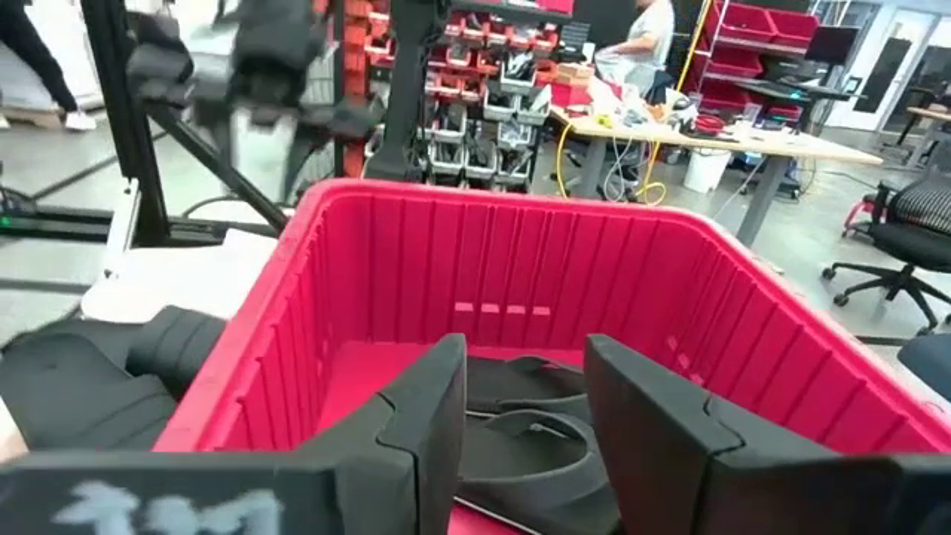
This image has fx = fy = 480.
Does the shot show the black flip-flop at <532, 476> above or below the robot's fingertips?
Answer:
below
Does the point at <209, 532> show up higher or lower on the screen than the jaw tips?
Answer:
lower
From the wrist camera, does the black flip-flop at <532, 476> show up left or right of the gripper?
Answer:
right
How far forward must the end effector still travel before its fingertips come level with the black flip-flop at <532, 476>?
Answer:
0.231 m
